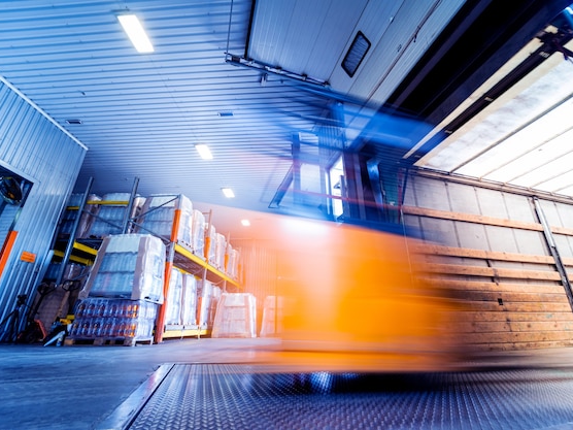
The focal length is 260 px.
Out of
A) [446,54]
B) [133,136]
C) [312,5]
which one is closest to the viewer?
[446,54]

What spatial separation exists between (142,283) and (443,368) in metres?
4.90

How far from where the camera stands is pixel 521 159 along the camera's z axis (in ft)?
20.6

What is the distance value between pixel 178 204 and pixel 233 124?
103 inches

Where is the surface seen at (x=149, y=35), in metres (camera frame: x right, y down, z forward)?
(-2.61, -3.43, 5.14)

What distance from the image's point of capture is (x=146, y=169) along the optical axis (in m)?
9.58

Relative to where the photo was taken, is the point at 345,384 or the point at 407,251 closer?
the point at 345,384

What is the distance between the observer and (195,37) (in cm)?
515

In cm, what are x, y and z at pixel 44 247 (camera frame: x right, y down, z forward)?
(-617, 84, 694)

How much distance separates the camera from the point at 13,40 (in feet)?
17.7

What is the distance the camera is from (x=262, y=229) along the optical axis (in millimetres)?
14591

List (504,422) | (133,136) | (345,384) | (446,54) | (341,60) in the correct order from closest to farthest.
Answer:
(504,422) < (345,384) < (446,54) < (341,60) < (133,136)

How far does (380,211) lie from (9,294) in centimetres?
821

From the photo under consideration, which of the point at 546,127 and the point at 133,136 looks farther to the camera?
the point at 133,136

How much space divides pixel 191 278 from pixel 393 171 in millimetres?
6329

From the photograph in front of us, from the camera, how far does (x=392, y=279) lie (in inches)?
147

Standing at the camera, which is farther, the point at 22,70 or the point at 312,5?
the point at 22,70

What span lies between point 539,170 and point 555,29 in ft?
15.2

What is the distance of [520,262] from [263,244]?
39.7ft

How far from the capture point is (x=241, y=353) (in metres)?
3.71

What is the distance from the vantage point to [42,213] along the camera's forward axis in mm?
6915

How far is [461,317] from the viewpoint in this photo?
17.9ft

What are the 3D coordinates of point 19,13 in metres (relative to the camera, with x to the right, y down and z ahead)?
(-4.81, -3.62, 4.90)
